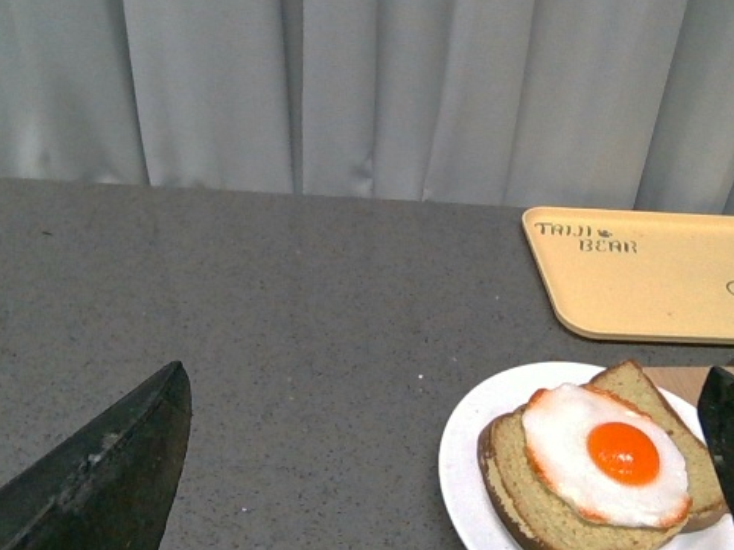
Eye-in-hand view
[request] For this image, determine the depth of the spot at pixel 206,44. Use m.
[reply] Approx. 0.643 m
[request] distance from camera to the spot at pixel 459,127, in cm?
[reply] Approx. 67.4 cm
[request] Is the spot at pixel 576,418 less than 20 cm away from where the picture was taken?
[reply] Nope
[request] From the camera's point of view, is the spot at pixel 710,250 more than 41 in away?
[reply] Nope
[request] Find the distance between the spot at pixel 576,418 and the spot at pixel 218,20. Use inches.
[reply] Approx. 20.4 in
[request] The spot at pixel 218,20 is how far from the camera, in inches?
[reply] Approx. 24.7 in
